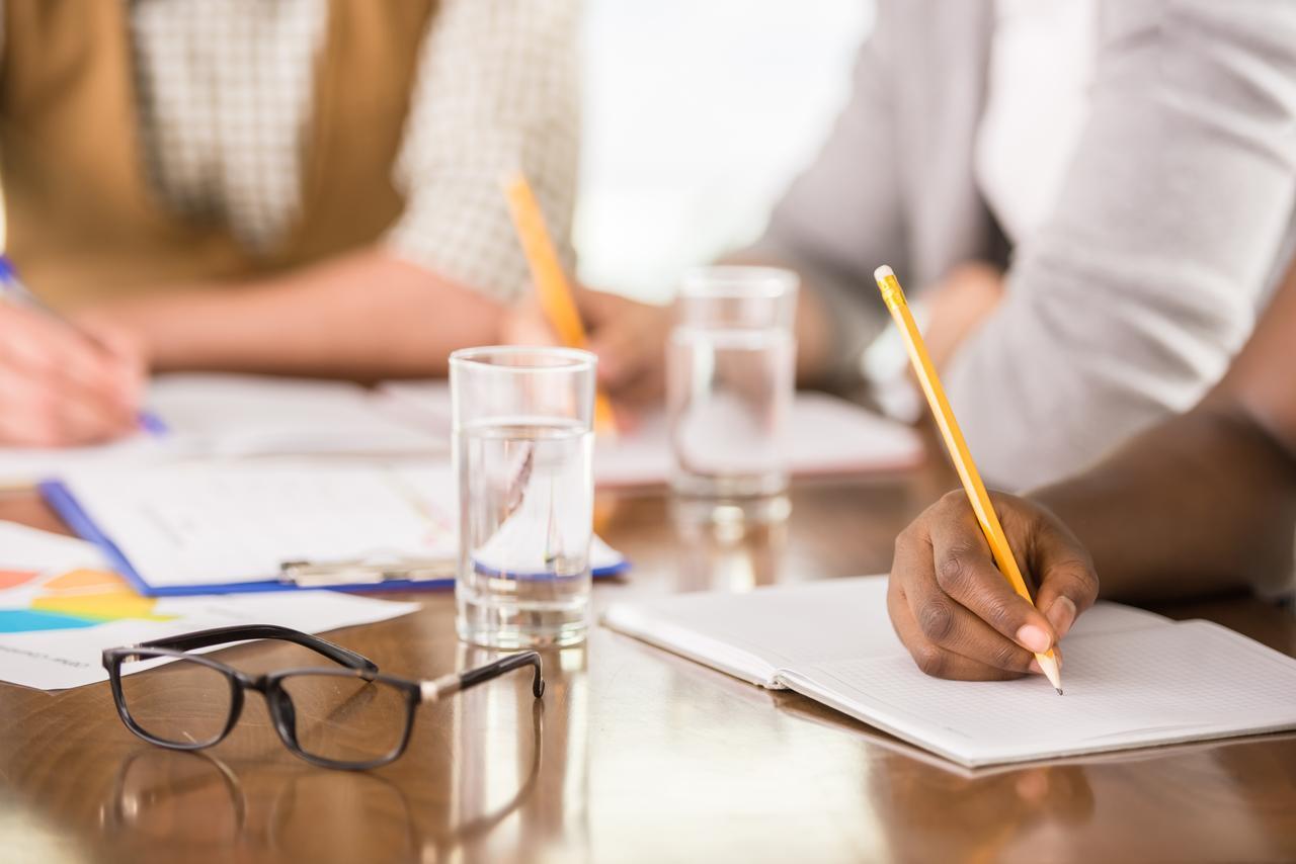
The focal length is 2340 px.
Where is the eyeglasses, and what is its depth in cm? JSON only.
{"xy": [295, 694], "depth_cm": 84.7}
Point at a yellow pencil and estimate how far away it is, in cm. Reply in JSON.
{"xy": [959, 452], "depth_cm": 84.3}
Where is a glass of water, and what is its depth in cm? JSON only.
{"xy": [522, 493], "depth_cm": 91.4}
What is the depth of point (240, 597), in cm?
97.8
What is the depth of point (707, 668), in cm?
88.7
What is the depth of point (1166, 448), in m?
1.01
